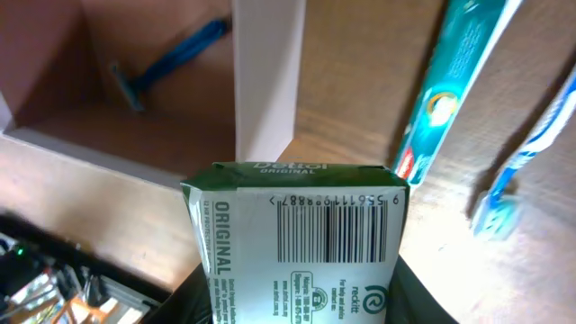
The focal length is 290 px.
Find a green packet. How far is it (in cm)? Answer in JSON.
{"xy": [297, 238], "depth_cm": 6.9}
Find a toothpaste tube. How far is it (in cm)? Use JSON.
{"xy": [454, 85], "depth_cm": 16.3}
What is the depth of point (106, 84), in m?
0.270
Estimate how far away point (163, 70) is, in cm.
23.8
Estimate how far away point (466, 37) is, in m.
0.152
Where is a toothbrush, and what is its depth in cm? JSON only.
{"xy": [521, 162], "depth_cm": 17.7}
